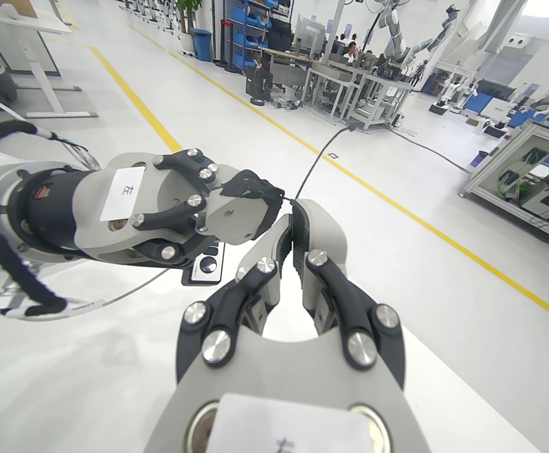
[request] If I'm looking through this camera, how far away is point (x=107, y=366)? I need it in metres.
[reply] It's about 0.249 m away.
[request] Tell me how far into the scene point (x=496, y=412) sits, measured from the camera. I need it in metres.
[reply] Its depth is about 0.317 m.
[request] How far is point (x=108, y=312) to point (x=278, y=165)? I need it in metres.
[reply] Just about 1.910 m.
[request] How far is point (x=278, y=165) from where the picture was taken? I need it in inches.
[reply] Maybe 81.8 in.
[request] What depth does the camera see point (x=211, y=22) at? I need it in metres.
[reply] Around 4.071 m.
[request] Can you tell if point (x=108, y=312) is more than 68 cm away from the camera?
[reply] no
